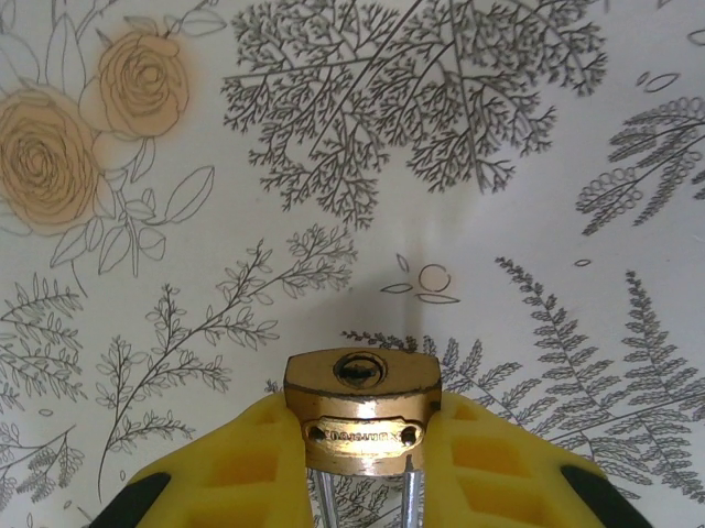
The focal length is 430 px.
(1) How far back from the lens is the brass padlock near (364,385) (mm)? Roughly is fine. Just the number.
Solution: 78
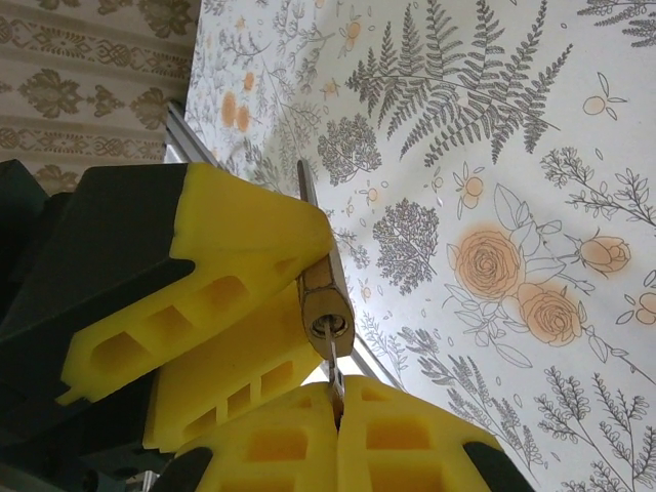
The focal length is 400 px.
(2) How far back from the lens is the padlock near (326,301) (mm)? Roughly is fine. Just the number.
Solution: 95
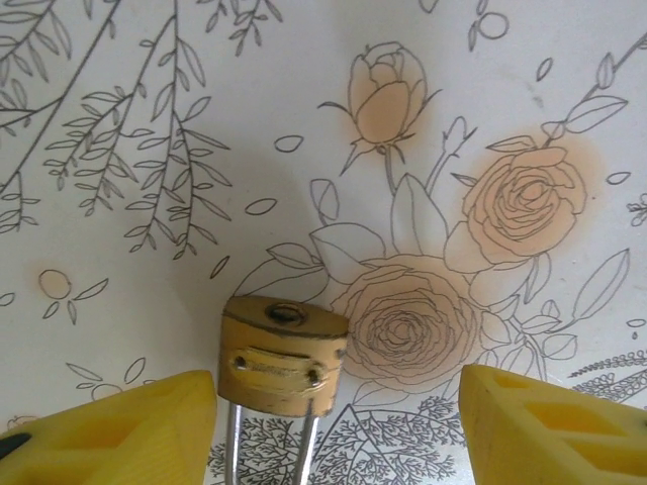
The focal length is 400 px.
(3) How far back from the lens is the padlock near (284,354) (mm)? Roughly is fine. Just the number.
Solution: 88
